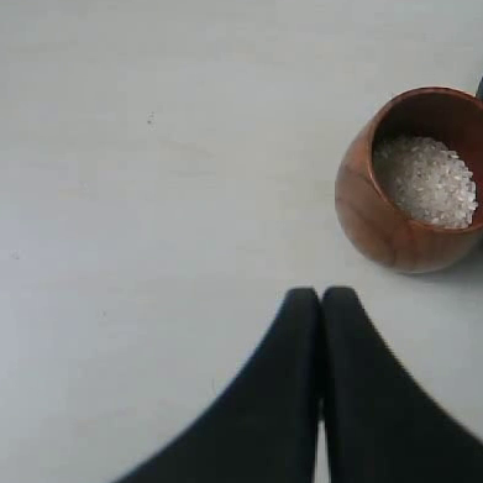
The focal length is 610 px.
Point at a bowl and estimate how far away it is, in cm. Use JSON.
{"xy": [407, 243], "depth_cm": 25.2}
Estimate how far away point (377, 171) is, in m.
0.292
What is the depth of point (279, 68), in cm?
34.7
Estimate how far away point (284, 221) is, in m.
0.313
